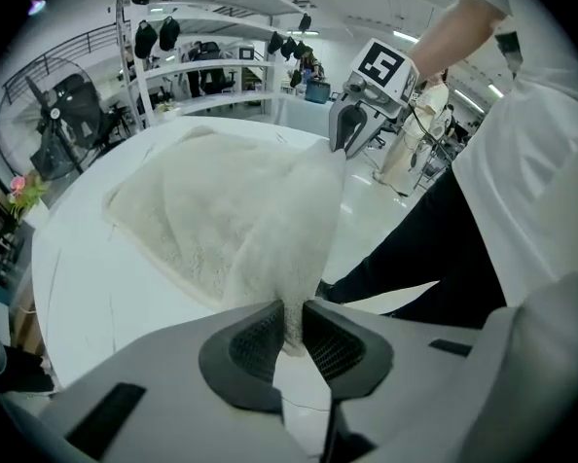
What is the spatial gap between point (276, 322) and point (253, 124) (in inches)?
18.67

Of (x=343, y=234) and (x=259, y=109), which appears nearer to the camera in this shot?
(x=343, y=234)

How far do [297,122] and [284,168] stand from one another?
153.2 centimetres

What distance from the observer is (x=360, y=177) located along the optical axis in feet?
5.521

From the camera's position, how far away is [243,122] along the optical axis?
384 millimetres

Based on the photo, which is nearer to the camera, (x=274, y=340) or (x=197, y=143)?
(x=274, y=340)

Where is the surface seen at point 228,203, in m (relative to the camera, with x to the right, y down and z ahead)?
(-0.078, -0.036, 0.180)

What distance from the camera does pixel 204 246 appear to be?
14.9cm

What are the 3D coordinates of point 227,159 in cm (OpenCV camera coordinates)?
(-11.4, -13.3, 24.3)

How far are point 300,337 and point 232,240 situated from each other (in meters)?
0.113

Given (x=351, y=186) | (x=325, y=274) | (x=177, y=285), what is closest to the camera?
(x=177, y=285)

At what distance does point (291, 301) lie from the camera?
0.109 m

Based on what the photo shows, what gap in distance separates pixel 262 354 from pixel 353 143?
0.296 metres

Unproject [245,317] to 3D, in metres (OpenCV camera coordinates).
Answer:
(-0.025, 0.049, 0.076)

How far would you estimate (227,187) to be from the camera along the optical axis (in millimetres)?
199

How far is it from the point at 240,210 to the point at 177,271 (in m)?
0.099

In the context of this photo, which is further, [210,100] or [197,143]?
[210,100]

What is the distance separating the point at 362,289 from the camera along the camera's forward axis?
54.7 cm

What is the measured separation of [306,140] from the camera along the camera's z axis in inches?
12.54

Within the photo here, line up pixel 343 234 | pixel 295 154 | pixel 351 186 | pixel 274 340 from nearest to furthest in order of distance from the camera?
pixel 274 340 < pixel 295 154 < pixel 343 234 < pixel 351 186

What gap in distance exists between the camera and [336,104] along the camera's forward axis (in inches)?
8.00

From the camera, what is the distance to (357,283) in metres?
0.563

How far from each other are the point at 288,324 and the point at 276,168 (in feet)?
0.720
